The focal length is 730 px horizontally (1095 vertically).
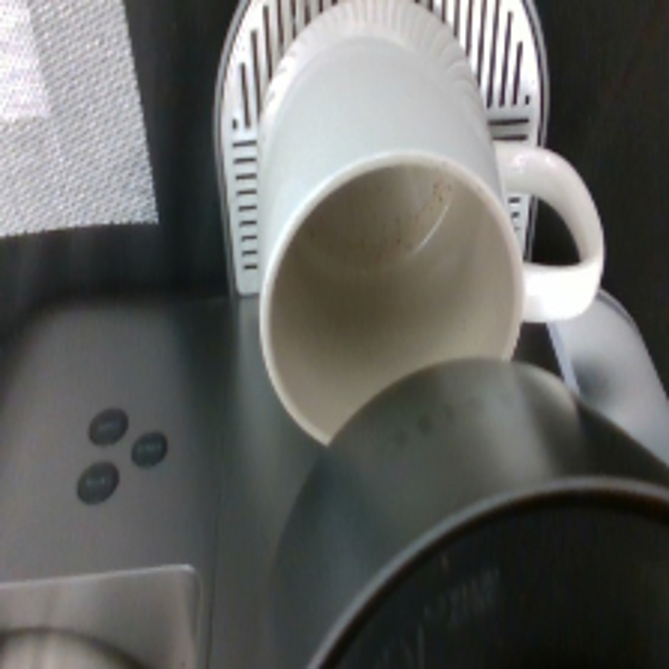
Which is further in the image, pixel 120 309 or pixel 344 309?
pixel 120 309

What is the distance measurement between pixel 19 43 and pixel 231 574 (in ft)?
0.610

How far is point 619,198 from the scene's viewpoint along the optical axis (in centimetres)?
37.7

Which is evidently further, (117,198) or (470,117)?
(117,198)

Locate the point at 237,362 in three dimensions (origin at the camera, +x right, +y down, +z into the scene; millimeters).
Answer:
(-50, 8, 338)

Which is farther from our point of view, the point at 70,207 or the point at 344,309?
the point at 70,207

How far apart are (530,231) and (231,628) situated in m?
0.194

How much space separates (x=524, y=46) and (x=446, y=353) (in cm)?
9.6

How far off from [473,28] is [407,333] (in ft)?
0.297

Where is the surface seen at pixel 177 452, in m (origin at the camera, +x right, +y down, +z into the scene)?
(-0.070, 0.033, 0.308)

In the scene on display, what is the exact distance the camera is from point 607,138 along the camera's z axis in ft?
1.190

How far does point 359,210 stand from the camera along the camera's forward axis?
0.341m

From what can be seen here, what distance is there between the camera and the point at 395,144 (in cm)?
23.8

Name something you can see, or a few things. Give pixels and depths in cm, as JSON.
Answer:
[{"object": "mug", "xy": [389, 225], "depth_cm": 34.3}, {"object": "slotted grille", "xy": [243, 180], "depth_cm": 33.6}]

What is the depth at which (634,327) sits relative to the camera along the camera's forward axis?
384 millimetres

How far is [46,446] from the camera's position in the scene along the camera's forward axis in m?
0.313

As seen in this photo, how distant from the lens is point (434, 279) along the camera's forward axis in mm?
328

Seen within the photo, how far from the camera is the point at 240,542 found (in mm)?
281
